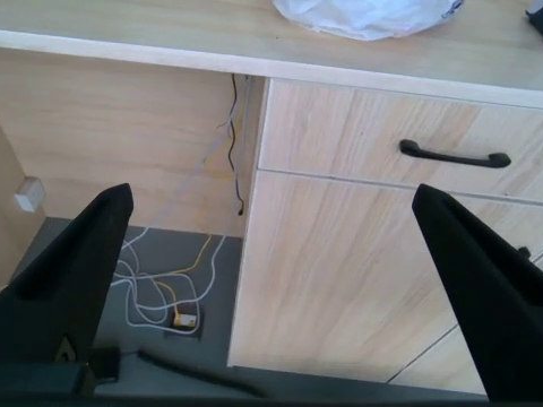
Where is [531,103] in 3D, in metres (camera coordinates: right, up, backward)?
(0.265, 0.102, -0.409)

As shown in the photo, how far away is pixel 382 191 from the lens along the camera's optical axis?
512 mm

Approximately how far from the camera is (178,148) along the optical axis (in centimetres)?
109.7

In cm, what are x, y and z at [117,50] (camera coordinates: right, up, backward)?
(-15.3, 15.2, -37.4)

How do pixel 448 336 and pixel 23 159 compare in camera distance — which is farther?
pixel 23 159

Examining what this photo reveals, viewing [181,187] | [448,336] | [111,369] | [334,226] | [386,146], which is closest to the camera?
[386,146]

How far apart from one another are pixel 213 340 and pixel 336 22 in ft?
3.25

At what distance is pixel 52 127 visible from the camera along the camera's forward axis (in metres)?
1.05

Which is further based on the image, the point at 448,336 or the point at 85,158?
the point at 85,158

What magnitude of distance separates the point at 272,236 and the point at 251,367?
26.67 inches

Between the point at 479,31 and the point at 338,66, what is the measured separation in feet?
0.75

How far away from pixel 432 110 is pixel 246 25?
22.5 centimetres

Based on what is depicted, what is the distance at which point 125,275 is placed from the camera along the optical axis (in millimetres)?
1249

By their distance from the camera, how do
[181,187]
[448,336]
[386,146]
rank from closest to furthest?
[386,146], [448,336], [181,187]

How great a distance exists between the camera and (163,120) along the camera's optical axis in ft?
3.37

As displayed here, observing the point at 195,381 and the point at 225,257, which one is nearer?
the point at 195,381

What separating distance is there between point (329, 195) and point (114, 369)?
34.63 inches

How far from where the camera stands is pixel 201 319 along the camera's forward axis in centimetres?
118.5

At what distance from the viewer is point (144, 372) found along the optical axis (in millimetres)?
1077

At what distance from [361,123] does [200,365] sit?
933mm

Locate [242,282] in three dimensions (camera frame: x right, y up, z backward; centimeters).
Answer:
(-5.3, -14.7, -70.5)

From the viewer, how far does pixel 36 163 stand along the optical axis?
3.795 ft

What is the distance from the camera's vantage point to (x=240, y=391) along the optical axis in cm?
106.5
